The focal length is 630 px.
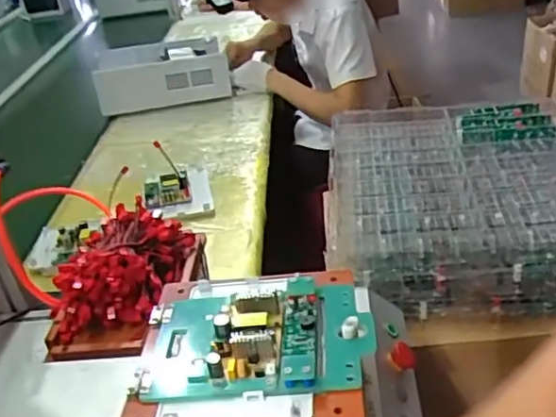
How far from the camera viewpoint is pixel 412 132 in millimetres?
998

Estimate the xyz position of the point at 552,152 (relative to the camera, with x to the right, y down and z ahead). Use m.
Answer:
(0.398, -0.081, 0.897)

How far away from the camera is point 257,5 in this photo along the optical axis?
1.66 metres

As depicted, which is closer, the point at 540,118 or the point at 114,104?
the point at 540,118

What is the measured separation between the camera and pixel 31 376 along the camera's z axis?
617 mm

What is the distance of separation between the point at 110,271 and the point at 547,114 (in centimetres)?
69.4

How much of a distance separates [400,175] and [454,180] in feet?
0.26

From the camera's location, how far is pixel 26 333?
71.1cm

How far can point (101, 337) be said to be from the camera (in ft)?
2.20

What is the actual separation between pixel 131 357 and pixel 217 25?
1.76 m

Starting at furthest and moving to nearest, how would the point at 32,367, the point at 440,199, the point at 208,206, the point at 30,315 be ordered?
the point at 208,206 → the point at 440,199 → the point at 30,315 → the point at 32,367

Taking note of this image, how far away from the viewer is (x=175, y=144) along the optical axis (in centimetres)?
142.6

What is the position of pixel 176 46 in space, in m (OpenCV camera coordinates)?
(-0.267, -0.429, 1.667)

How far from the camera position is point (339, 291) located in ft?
1.99

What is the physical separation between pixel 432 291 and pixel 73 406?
439 mm

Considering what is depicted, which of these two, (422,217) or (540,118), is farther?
(540,118)

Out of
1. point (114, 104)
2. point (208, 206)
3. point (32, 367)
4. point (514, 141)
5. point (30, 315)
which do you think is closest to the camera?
point (32, 367)

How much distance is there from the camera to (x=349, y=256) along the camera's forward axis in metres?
0.76

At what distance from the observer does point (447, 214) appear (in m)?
0.80

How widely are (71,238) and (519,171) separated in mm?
733

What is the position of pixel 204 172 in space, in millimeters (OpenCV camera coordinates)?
(-150, -74, 1281)

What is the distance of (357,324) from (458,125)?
521 millimetres

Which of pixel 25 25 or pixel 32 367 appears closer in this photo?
pixel 32 367
